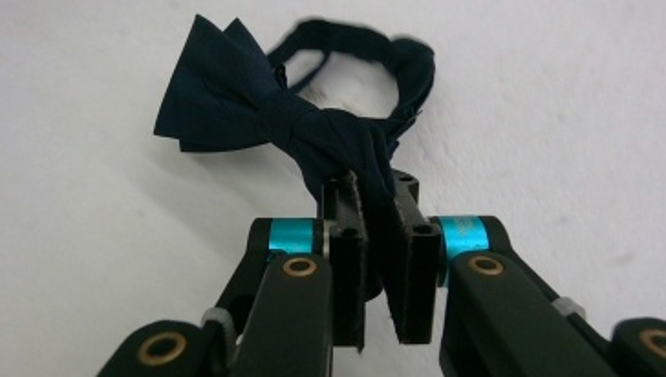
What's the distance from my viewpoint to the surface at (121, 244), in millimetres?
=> 149 mm
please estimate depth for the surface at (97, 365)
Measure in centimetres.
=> 12.8 cm
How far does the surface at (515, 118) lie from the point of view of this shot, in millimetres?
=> 176 mm
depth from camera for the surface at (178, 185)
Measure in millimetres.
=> 162 mm
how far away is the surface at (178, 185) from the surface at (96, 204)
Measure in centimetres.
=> 3.3 cm
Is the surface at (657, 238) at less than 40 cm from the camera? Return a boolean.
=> true
